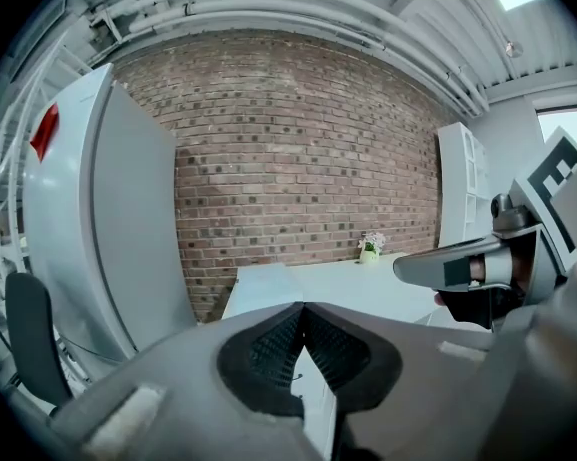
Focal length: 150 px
**How far off is the surface at (346, 271) from whoever took this picture?
1. 796 millimetres
2. 1604 millimetres
3. 6513 millimetres
4. 3232 millimetres**
1. 796 millimetres

**Camera-to-surface at (209, 267) range?
1. 1345 millimetres
2. 820 millimetres**
2. 820 millimetres

**Could you tell me how far apart the surface at (421, 217) and the surface at (245, 139) really are?
1. 2374 millimetres
2. 1499 millimetres**
2. 1499 millimetres

**How far into the scene is the surface at (361, 157), counting from the camera?
1. 1916 millimetres
2. 185 millimetres
3. 404 millimetres
4. 879 millimetres**
4. 879 millimetres

